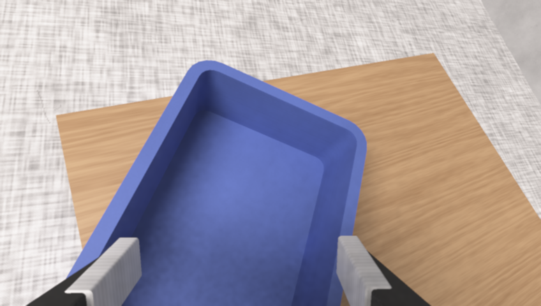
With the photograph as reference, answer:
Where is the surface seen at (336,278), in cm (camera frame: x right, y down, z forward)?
(3.2, 6.0, 14.4)

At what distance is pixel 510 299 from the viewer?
0.739 ft

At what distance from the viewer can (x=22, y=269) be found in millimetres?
151

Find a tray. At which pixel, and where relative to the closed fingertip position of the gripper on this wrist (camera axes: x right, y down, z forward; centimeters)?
[237,197], offset (-0.9, -1.5, 6.7)

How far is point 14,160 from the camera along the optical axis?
0.553ft

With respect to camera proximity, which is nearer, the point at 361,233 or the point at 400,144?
the point at 361,233

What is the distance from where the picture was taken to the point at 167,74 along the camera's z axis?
21.7cm

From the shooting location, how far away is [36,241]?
0.515 feet

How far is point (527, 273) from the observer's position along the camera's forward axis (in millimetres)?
240

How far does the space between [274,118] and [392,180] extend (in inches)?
4.38

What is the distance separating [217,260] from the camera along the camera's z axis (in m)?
0.175

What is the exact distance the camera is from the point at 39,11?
0.208 metres

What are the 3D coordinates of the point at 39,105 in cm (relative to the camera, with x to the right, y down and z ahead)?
(-14.1, -2.9, 18.4)

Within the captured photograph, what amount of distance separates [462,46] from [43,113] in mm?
399

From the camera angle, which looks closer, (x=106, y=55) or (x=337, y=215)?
(x=337, y=215)

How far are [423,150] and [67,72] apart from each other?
0.906 feet

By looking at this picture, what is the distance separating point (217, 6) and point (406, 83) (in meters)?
0.187
